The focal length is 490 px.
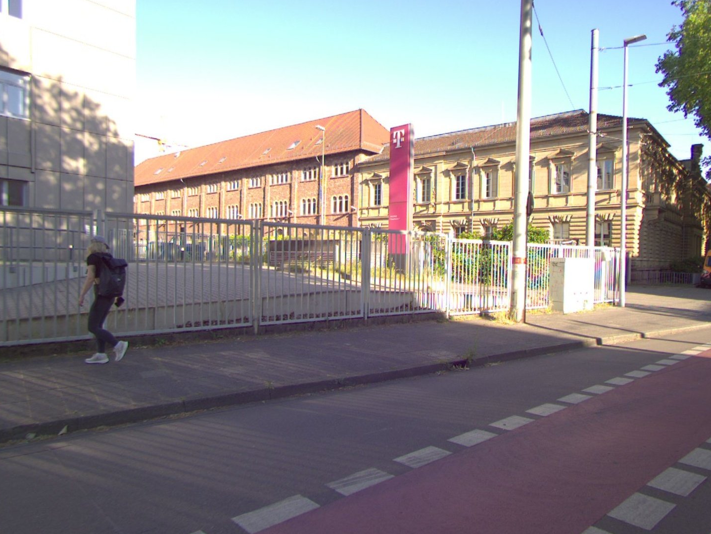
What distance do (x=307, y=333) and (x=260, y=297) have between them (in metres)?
1.16

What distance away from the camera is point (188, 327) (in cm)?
792

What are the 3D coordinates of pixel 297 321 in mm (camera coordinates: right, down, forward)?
(-1093, 978, 9181)

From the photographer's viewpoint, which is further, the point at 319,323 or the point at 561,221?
the point at 561,221

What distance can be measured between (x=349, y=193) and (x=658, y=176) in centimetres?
2605

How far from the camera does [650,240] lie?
35390 mm

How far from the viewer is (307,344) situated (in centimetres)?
799

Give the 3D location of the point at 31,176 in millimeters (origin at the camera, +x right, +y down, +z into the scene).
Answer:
(-16588, -4465, 24993)

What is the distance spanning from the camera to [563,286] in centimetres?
1406

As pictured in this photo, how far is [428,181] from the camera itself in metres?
43.4

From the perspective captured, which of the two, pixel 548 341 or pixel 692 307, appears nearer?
pixel 548 341

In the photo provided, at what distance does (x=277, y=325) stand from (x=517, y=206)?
31.8m

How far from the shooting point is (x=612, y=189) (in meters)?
33.1

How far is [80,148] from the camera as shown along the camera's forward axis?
87.6 ft

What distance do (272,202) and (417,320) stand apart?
47.3 meters

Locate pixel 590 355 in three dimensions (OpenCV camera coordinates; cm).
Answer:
(405, 147, 851)

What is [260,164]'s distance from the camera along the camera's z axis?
5762 cm

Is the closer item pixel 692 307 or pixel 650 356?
pixel 650 356

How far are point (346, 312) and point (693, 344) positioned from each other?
6.93 meters

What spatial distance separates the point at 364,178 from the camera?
47335mm

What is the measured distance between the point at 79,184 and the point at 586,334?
86.5 feet

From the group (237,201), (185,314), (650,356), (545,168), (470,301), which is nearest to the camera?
(185,314)

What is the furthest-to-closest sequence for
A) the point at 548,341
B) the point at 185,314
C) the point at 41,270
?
the point at 41,270
the point at 548,341
the point at 185,314
